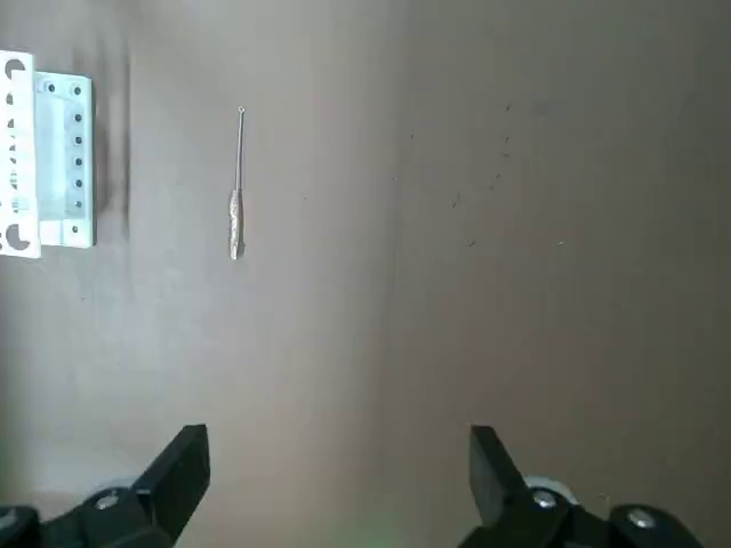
Question: Let me know the depth of pixel (136, 456).
1) 40.1 centimeters
2) 15.1 centimeters
3) 65.3 centimeters
4) 24.6 centimeters
Answer: 3

Question: Let me know the depth of pixel (159, 204).
1) 105.5 centimeters
2) 32.2 centimeters
3) 58.3 centimeters
Answer: 3

Question: Let me know the depth of pixel (50, 312).
1) 135.9 centimeters
2) 61.8 centimeters
Answer: 2

Question: Let me know the depth of pixel (312, 323).
1) 185.9 centimeters
2) 127.6 centimeters
3) 87.6 centimeters
4) 60.1 centimeters
Answer: 4

